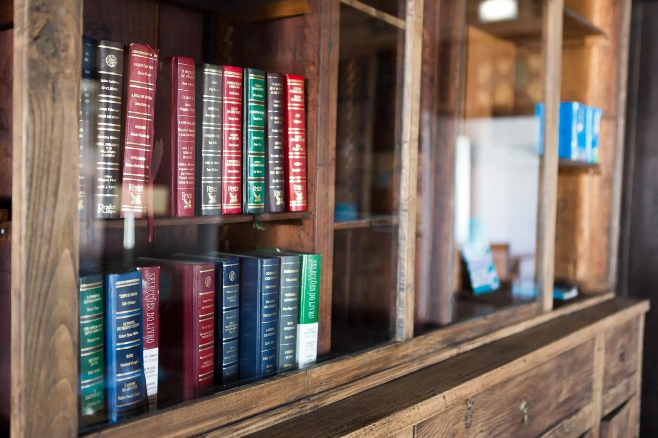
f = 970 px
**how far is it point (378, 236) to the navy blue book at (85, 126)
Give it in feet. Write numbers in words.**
two feet

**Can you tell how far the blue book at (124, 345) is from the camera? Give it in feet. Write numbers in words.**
four feet

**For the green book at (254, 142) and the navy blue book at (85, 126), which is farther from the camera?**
the green book

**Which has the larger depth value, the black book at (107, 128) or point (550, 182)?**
point (550, 182)

